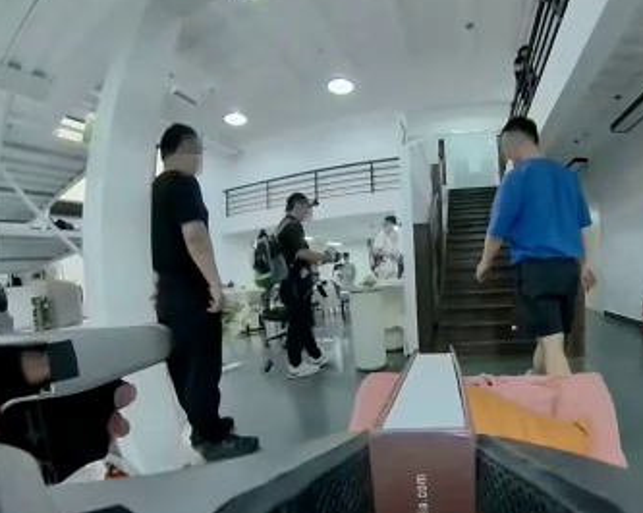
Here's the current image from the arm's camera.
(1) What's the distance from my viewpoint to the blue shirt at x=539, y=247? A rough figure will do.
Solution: Estimated at 108 cm.
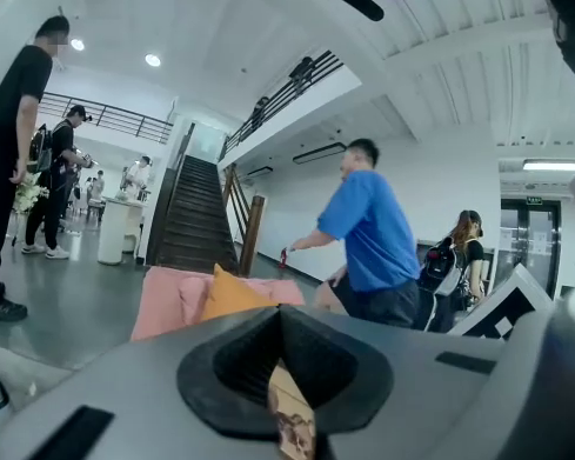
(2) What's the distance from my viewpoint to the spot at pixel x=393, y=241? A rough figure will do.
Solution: Estimated at 69 cm.
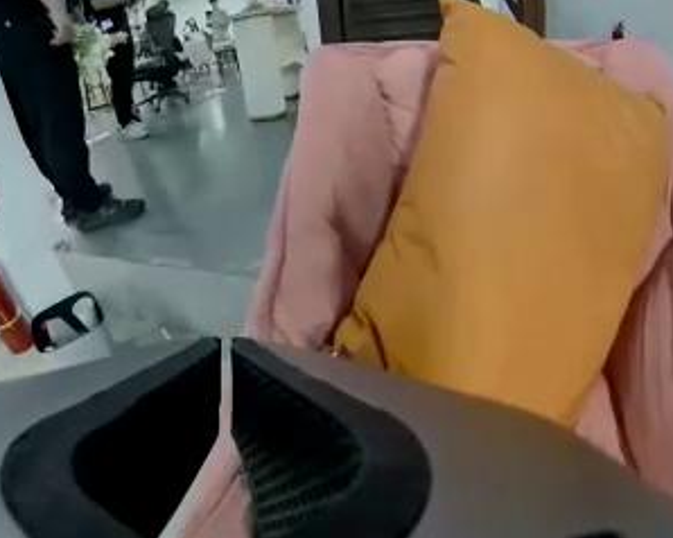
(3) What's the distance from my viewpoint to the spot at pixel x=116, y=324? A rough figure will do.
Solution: Estimated at 112 cm.
